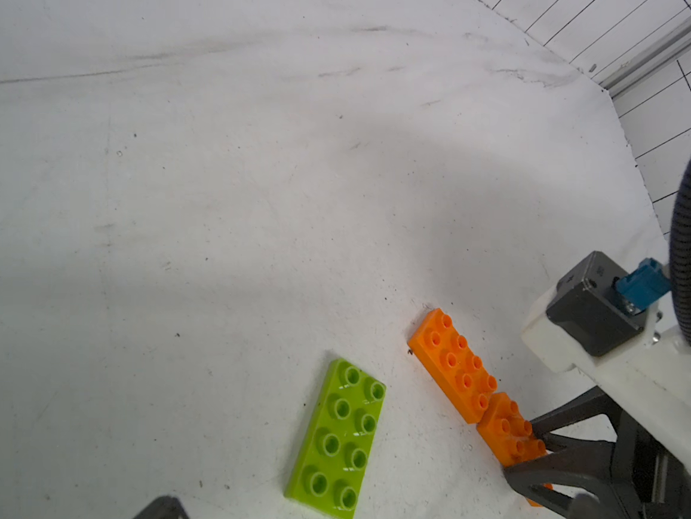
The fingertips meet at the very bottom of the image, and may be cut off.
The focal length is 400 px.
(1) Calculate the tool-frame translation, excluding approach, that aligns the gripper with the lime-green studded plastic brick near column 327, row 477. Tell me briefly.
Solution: Move 12 mm left and 61 mm down.
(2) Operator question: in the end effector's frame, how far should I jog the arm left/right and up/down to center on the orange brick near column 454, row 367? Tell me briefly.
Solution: You'd move 60 mm right and 64 mm down.
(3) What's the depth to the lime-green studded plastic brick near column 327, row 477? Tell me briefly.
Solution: Looks like 174 mm.
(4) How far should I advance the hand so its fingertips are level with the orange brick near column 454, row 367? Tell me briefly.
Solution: I'd say 132 mm.
